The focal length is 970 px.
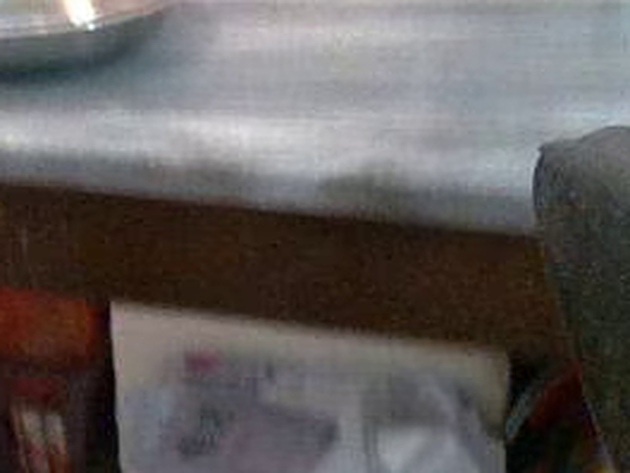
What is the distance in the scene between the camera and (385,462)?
87.0 centimetres

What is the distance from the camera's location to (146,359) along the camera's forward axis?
3.154 feet

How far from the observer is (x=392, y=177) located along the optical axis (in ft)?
1.162

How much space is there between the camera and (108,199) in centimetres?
37.5

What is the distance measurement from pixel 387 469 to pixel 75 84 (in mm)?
546

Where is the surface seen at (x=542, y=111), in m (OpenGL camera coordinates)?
(0.091, 0.052, -0.409)

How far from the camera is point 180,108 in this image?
1.306ft

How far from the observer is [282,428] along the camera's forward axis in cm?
90.0

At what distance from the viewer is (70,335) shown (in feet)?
3.446

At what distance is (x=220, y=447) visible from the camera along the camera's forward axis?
2.887 feet

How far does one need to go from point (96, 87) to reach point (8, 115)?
1.70 inches

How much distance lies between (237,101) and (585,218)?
1.048 feet

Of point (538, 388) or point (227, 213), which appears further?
point (538, 388)

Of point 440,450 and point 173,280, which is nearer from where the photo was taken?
point 173,280

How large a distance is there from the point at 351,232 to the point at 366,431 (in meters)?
0.552

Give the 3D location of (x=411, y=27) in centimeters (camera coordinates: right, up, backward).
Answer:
(4.7, 10.4, -48.9)

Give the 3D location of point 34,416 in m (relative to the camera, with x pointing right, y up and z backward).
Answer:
(-0.322, -0.207, -1.103)

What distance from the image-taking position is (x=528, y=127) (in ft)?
1.294

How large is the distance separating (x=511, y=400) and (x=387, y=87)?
618 mm

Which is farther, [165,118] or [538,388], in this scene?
[538,388]
